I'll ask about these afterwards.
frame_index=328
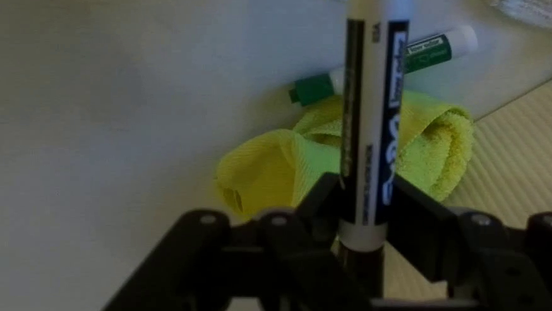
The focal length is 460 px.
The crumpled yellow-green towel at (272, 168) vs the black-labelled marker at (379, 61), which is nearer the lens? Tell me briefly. The black-labelled marker is closer.
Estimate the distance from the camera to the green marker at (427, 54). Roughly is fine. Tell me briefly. Close to 29 cm.
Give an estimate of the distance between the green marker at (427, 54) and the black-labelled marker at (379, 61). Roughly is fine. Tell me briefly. Around 18 cm.
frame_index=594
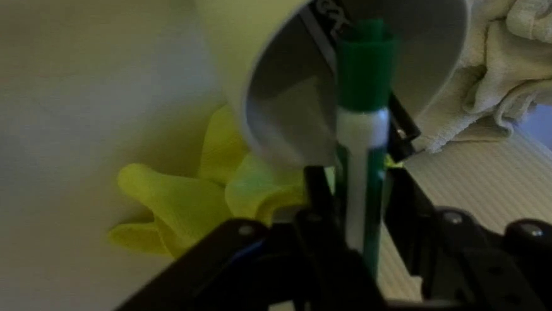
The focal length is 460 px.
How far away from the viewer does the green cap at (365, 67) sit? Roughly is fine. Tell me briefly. Roughly 13 cm.
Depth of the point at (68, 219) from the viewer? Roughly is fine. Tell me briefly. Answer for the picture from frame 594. Looks like 30 cm.
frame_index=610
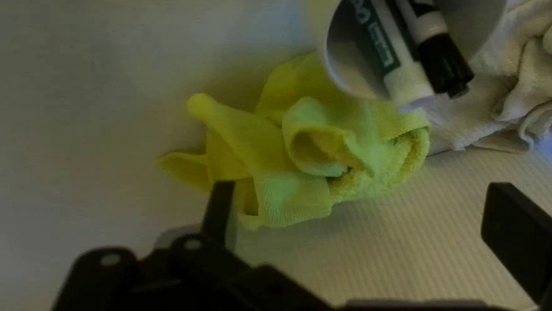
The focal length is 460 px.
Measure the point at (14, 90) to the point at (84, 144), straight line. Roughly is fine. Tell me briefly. Straight line: 7 cm.
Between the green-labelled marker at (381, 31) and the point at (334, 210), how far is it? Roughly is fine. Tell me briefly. Roughly 25 cm in a straight line.
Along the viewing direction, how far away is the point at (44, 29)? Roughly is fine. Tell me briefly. That's 27 cm.
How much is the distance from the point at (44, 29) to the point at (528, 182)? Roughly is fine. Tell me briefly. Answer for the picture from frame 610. Best guess: 40 cm.
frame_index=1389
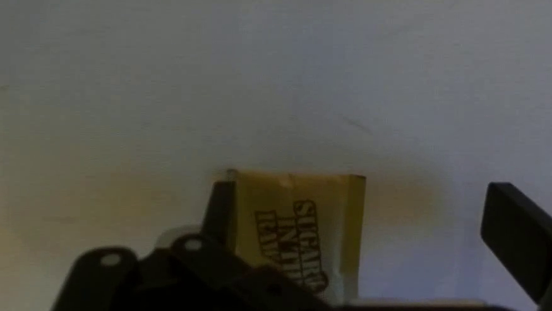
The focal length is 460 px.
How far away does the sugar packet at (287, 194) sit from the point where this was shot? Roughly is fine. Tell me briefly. Its depth is about 17 cm.
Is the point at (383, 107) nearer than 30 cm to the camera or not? yes
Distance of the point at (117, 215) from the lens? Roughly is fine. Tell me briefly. Depth: 17 cm.
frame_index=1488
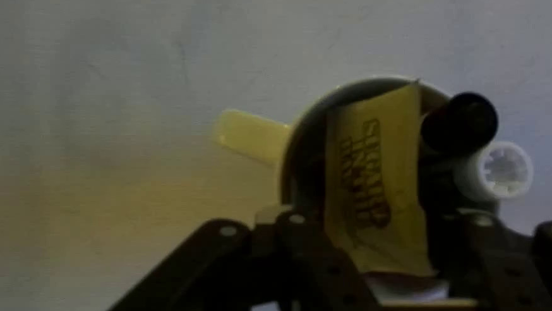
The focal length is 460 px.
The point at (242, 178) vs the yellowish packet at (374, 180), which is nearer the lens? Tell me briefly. Closer: the yellowish packet at (374, 180)
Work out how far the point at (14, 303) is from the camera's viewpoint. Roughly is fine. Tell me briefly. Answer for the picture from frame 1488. The camera is 28 cm from the point at (14, 303).
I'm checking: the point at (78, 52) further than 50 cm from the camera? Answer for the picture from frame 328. no
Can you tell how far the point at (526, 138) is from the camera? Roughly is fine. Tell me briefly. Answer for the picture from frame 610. Roughly 42 cm from the viewpoint.
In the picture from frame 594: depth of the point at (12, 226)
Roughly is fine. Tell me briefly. Maybe 29 cm.
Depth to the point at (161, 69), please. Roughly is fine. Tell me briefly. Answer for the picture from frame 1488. 27 cm.
